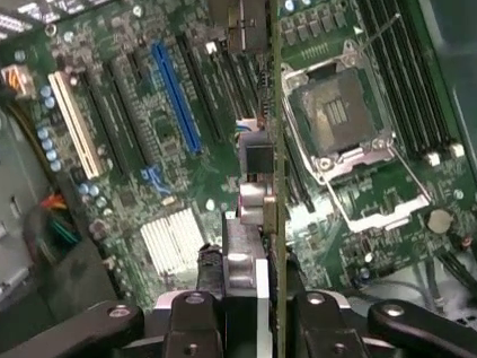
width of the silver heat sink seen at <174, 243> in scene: 4 cm.
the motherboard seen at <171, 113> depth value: 35 cm.
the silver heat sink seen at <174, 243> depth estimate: 36 cm.
